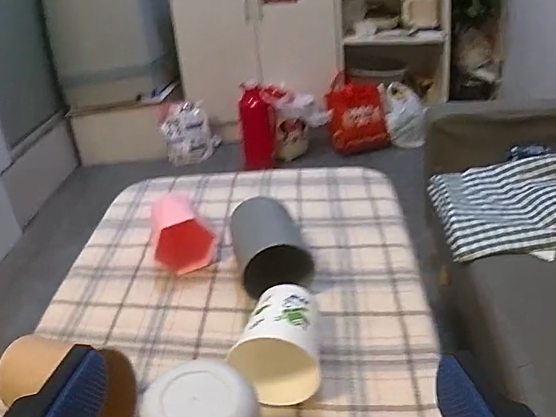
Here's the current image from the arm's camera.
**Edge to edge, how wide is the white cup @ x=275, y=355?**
63 mm

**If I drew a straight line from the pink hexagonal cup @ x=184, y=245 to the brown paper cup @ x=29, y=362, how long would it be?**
222 mm

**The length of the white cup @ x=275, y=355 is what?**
95 mm

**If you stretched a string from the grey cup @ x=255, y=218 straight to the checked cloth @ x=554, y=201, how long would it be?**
691 mm

